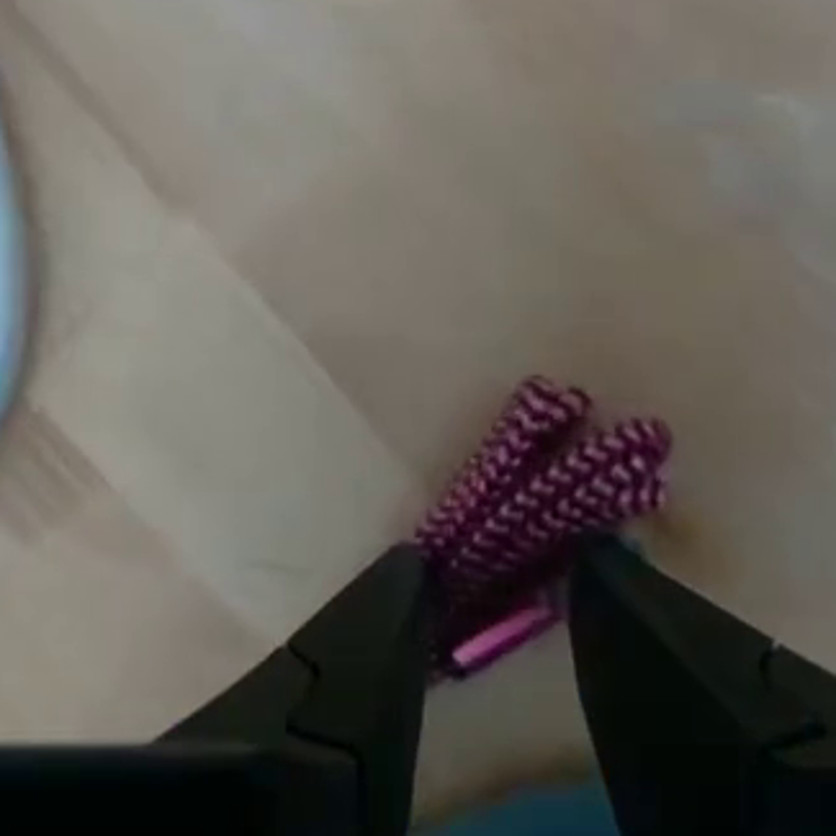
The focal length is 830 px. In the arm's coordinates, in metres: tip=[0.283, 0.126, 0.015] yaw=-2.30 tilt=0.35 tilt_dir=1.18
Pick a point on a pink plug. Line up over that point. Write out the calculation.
Pink plug: at (502, 639)
Spot straight below the gripper: (503, 548)
Gap right in the image: about 0.001 m
Gap up in the image: about -0.014 m
Image right, in the arm's axes = (cos(yaw), sin(yaw)) = (cos(-2.30), sin(-2.30)) = (-0.666, -0.746)
Image up, in the arm's axes = (-sin(yaw), cos(yaw)) = (0.746, -0.666)
Move = gap right * image right + gap up * image up = 0.001 * (-0.666, -0.746) + (-0.014) * (0.746, -0.666) = (-0.011, 0.009) m
Goal = tip + move = (0.283, 0.126) + (-0.011, 0.009) = (0.272, 0.135) m
Length of the move = sqrt((-0.011)^2 + 0.009^2) = 0.014 m
Lined up before moving (within 0.02 m)? 0.014 < 0.02, so yes
